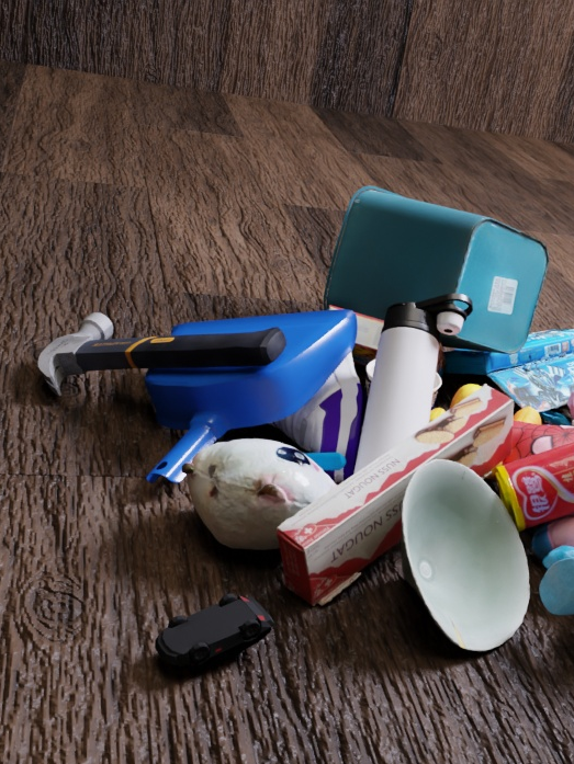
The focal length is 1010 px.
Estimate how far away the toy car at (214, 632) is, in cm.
79.1
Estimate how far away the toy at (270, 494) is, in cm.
94.9
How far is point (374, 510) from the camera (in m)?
0.91
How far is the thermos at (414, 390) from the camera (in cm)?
103.8
